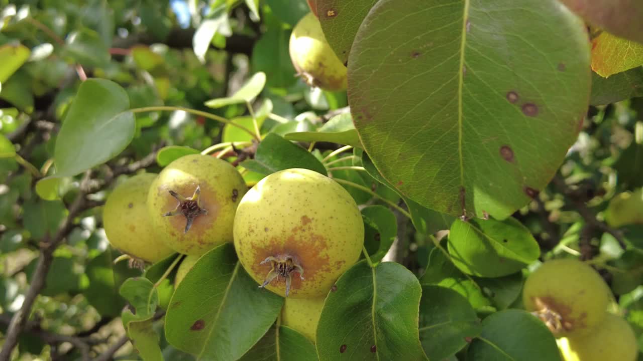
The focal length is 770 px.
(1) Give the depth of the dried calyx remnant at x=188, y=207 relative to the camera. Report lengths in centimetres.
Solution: Maybe 24.9 centimetres.
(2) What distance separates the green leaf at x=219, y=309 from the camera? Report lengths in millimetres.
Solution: Around 249 millimetres.
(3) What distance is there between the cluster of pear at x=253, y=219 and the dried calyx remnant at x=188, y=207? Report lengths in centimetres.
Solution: Around 2.9 centimetres, point to point.
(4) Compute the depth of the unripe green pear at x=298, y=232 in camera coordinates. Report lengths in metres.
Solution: That's 0.228 metres.
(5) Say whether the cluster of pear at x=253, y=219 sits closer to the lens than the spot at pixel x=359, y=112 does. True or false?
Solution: false
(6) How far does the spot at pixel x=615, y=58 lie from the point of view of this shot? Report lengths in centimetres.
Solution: It's 21.0 centimetres away.
